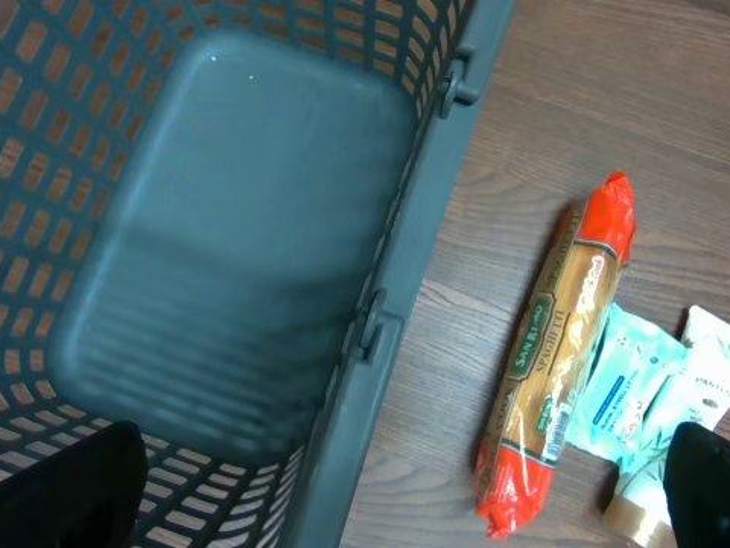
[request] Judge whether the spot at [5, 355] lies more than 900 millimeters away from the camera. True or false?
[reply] false
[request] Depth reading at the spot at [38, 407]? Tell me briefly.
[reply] The spot at [38, 407] appears at a camera distance of 376 millimeters.
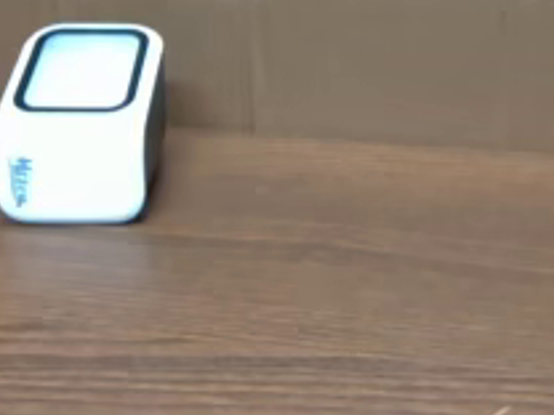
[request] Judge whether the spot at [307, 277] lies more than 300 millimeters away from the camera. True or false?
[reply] true
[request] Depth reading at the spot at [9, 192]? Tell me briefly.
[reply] The spot at [9, 192] appears at a camera distance of 534 millimeters.
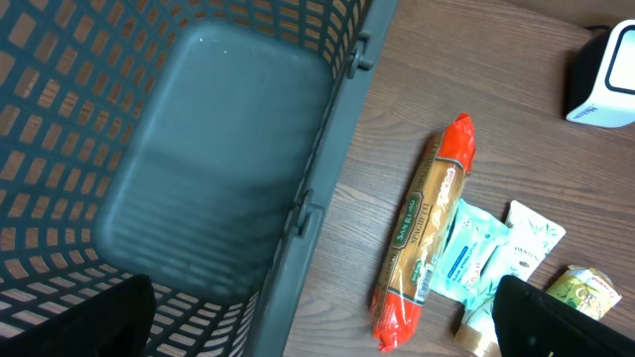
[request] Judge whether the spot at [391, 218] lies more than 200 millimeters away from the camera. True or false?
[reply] true
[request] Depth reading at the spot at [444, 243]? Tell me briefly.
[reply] The spot at [444, 243] appears at a camera distance of 423 millimeters.
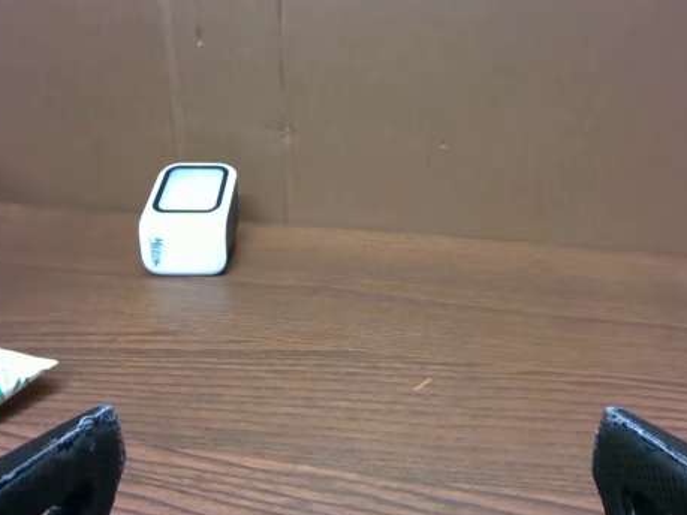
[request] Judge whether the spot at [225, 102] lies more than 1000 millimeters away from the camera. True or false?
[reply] false
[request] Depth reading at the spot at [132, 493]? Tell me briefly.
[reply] The spot at [132, 493] appears at a camera distance of 288 millimeters.
